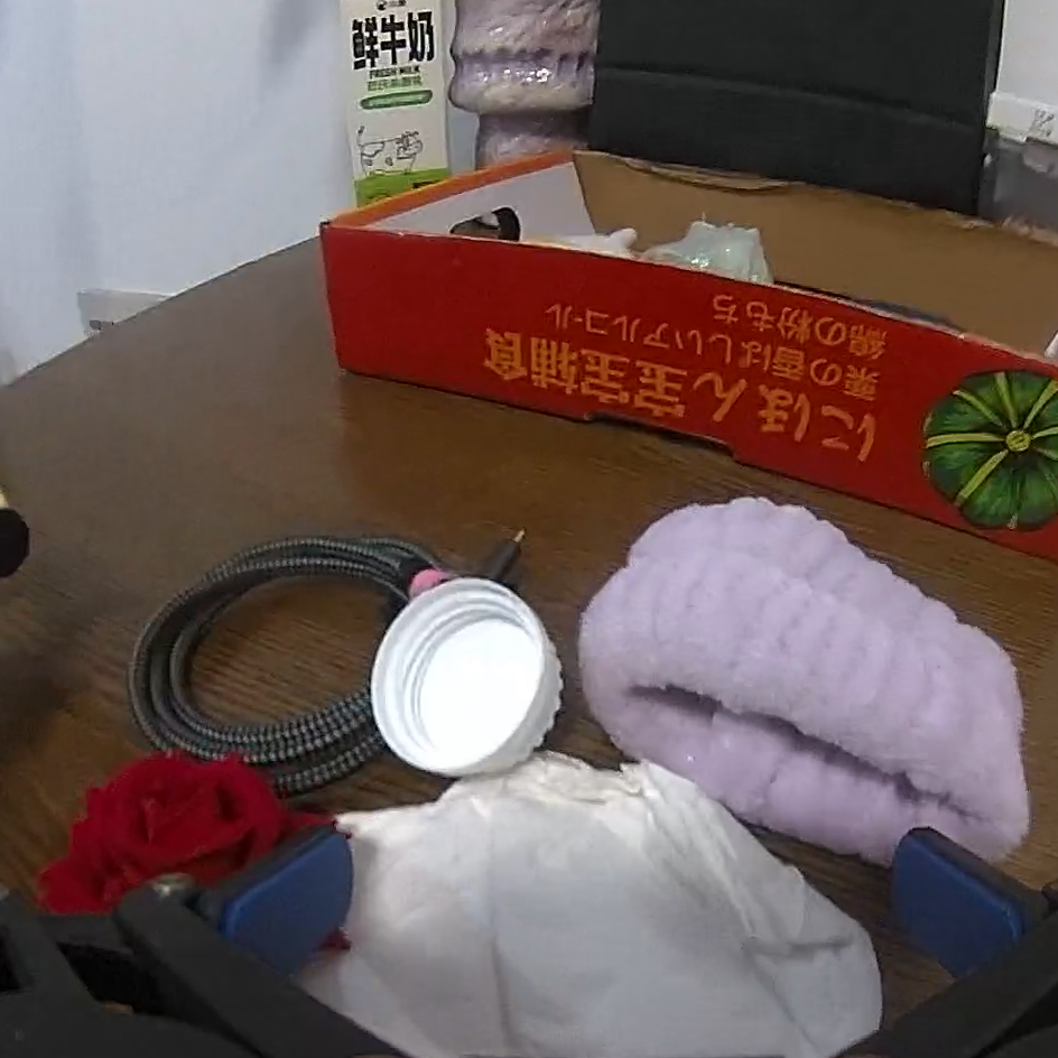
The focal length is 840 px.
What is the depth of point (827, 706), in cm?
15.3
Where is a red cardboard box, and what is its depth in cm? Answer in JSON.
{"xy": [925, 362], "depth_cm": 24.2}
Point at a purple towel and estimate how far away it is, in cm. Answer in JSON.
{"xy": [750, 656], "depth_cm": 15.7}
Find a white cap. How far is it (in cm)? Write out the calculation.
Location: (464, 686)
Endpoints: (452, 580), (478, 773)
Size in pixels = sqrt((478 - 452)^2 + (773 - 580)^2) = 195 px
Physical size: about 4.3 cm
Depth = focal length * physical size / size in pixels = 840 * 4.3 / 195 = 18.5 cm
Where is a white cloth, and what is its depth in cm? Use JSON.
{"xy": [564, 908], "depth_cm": 15.1}
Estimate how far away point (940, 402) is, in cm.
24.8
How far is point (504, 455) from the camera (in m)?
0.302
